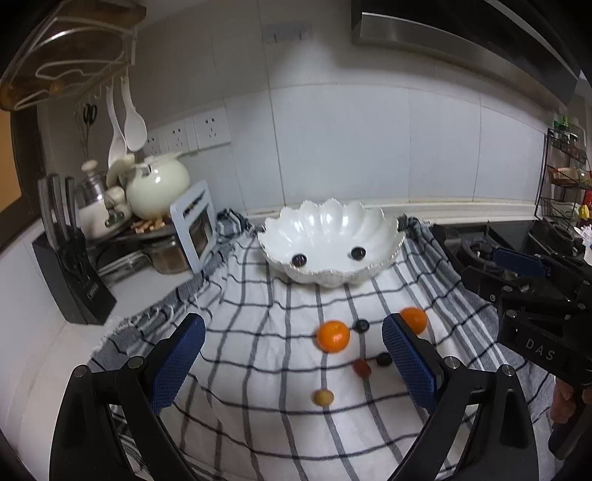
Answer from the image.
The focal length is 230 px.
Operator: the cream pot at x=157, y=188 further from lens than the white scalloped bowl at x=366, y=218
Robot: No
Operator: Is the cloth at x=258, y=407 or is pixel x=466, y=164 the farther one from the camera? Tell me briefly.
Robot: Pixel x=466, y=164, I'd say.
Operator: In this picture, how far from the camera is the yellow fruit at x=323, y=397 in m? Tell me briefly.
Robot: The yellow fruit at x=323, y=397 sits about 0.22 m away.
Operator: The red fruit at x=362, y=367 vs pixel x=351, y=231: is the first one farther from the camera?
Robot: No
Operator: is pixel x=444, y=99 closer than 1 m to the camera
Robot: Yes
